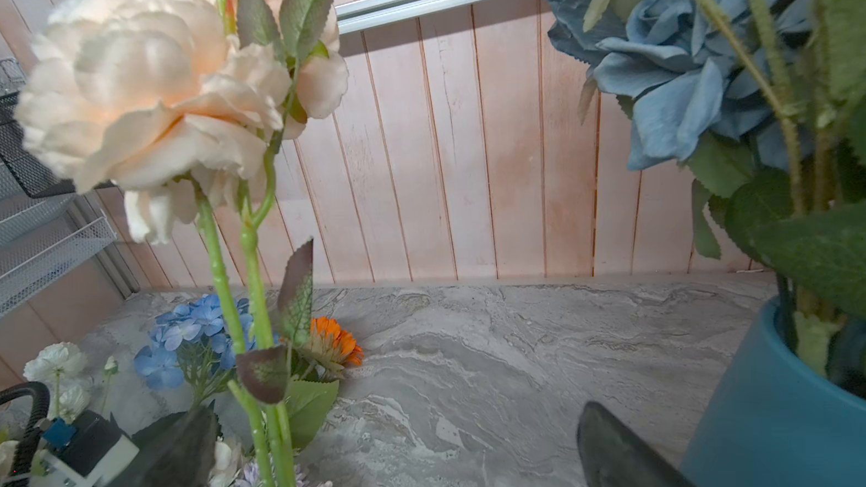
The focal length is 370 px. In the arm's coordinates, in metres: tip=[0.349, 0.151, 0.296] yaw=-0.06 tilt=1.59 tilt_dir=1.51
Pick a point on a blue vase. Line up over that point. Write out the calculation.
Blue vase: pixel (805, 461)
Where the gripper would land: below the picture
Gap right in the picture ≈ 0.152 m
Gap up in the picture ≈ 0.031 m
Picture right, in the arm's axes = (cos(yaw), sin(yaw)) = (cos(-0.06), sin(-0.06)) = (0.998, -0.060)
Picture up, in the arm's axes = (-sin(yaw), cos(yaw)) = (0.060, 0.998)
Move = gap right × picture right + gap up × picture up = 0.152 × (0.998, -0.060) + 0.031 × (0.060, 0.998) = (0.154, 0.022) m
New position = tip + move = (0.349, 0.151) + (0.154, 0.022) = (0.503, 0.173) m
Distance to move = √(0.154² + 0.022²) = 0.156 m
Already lined up (within 0.02 m)? 0.156 ≥ 0.02, so no
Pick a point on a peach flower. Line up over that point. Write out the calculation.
Peach flower: pixel (148, 84)
Where the gripper would land: below the picture
Gap right in the picture ≈ -0.043 m
Gap up in the picture ≈ 0.037 m
Picture right, in the arm's axes = (cos(yaw), sin(yaw)) = (cos(-0.06), sin(-0.06)) = (0.998, -0.060)
Picture up, in the arm's axes = (-sin(yaw), cos(yaw)) = (0.060, 0.998)
Move = gap right × picture right + gap up × picture up = -0.043 × (0.998, -0.060) + 0.037 × (0.060, 0.998) = (-0.041, 0.040) m
New position = tip + move = (0.349, 0.151) + (-0.041, 0.040) = (0.308, 0.191) m
Distance to move = √((-0.041)² + 0.040²) = 0.057 m
Already lined up (within 0.02 m)? 0.057 ≥ 0.02, so no
